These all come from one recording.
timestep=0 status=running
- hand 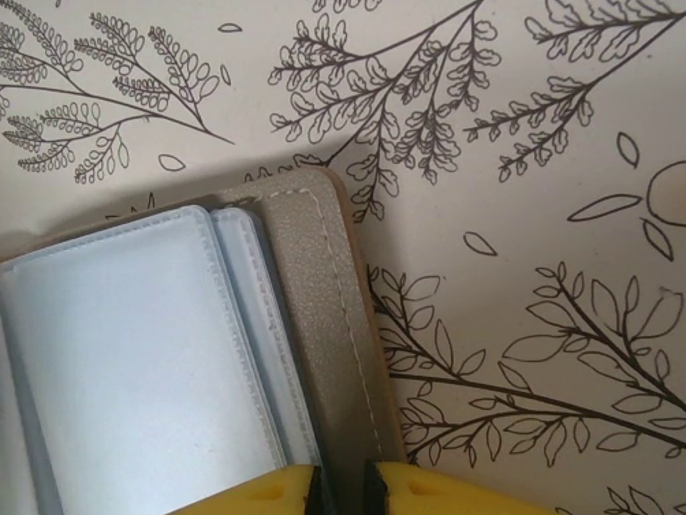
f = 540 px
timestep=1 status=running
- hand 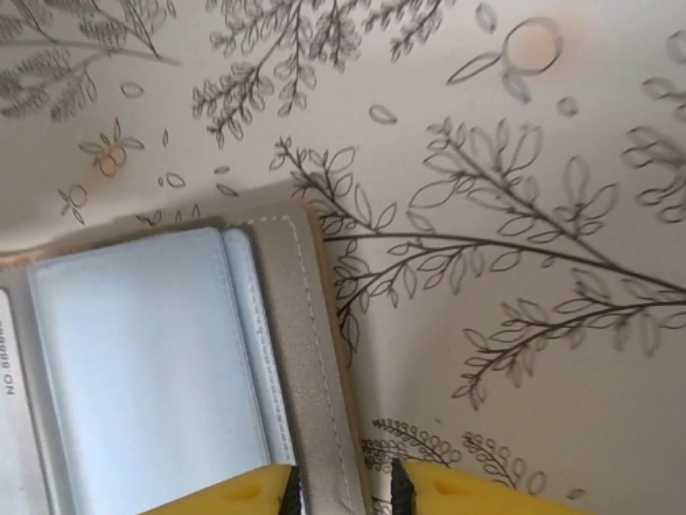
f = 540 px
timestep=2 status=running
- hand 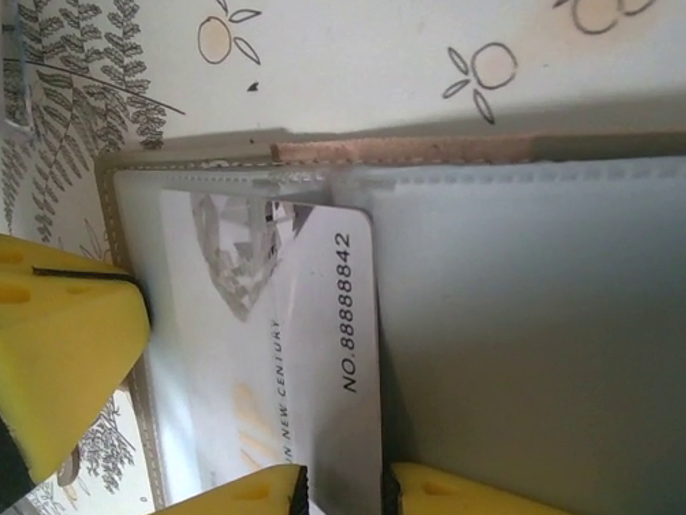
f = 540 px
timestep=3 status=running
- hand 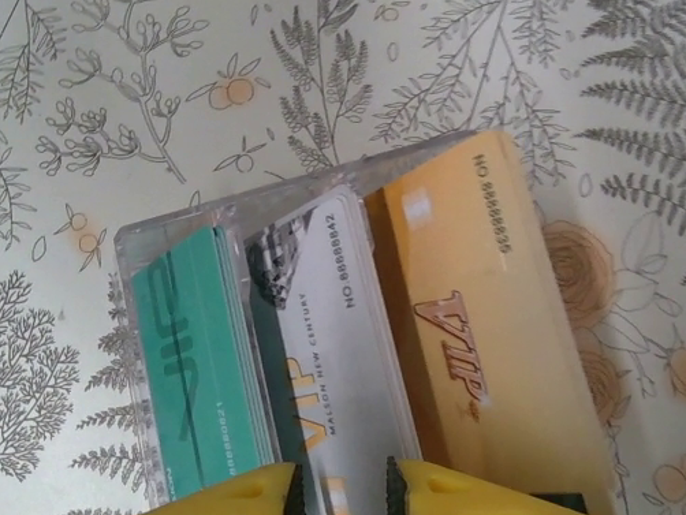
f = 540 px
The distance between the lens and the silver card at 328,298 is 5 in.
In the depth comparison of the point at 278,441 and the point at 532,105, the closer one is the point at 278,441.
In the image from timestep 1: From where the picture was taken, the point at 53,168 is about 5 in away.
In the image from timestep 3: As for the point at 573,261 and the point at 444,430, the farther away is the point at 573,261.
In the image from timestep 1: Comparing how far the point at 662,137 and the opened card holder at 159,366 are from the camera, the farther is the opened card holder at 159,366.
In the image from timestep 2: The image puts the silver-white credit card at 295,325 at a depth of 4 in.
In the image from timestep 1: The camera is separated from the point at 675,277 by 3 in.
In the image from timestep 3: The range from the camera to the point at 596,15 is 9 in.
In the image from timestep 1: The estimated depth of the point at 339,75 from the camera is 4 in.
